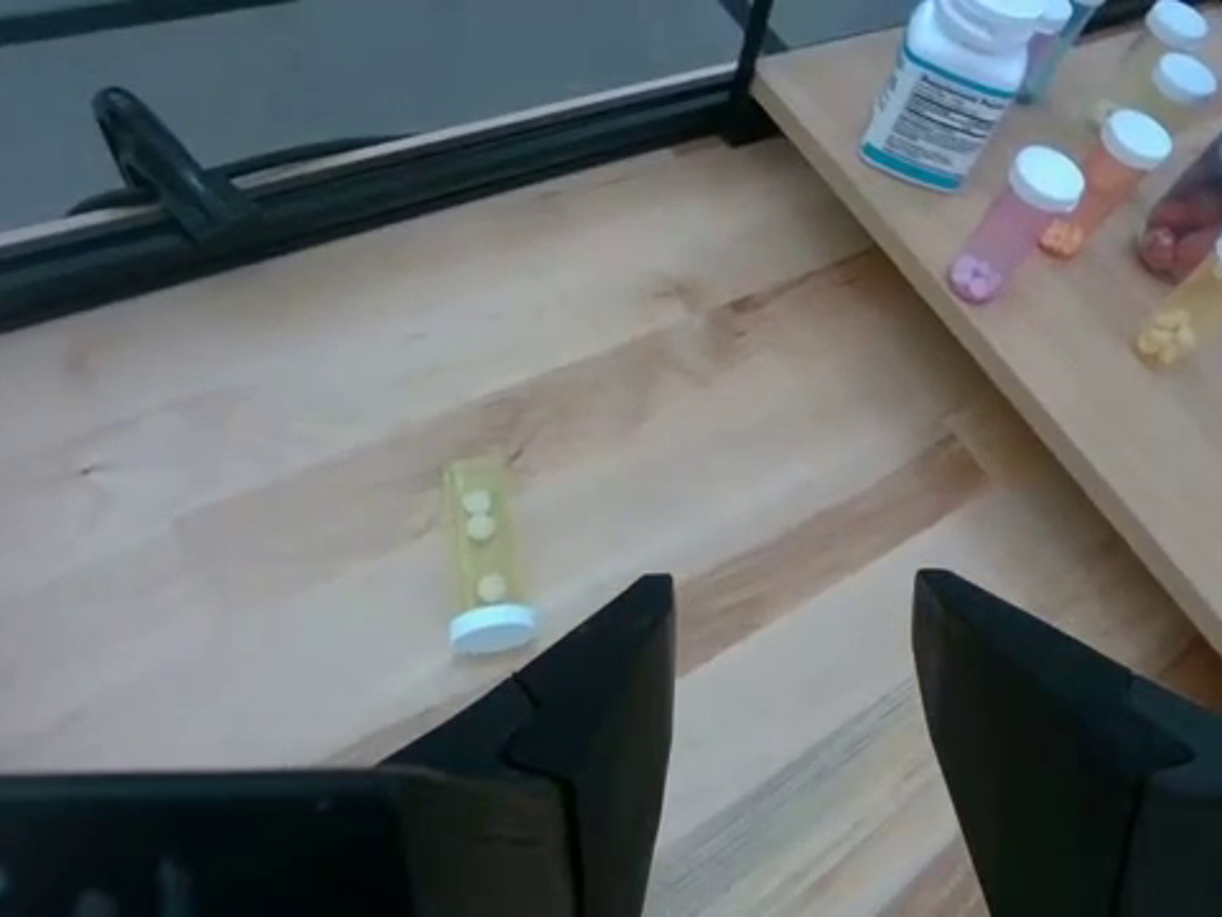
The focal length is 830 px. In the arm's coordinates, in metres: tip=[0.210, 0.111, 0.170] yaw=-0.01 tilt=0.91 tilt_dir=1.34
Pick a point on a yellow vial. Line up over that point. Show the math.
Yellow vial: at (482, 551)
Spot straight below the gripper: (605, 805)
Gap right in the picture ≈ -0.049 m
Gap up in the picture ≈ 0.082 m
Picture right, in the arm's axes = (cos(yaw), sin(yaw)) = (cos(-0.01), sin(-0.01)) = (1.000, -0.010)
Picture up, in the arm's axes = (-sin(yaw), cos(yaw)) = (0.010, 1.000)
Move = gap right × picture right + gap up × picture up = -0.049 × (1.000, -0.010) + 0.082 × (0.010, 1.000) = (-0.048, 0.082) m
New position = tip + move = (0.210, 0.111) + (-0.048, 0.082) = (0.162, 0.193) m
Length of the move = √((-0.048)² + 0.082²) = 0.095 m
Lined up to begin with (within 0.02 m)? 0.095 ≥ 0.02, so no
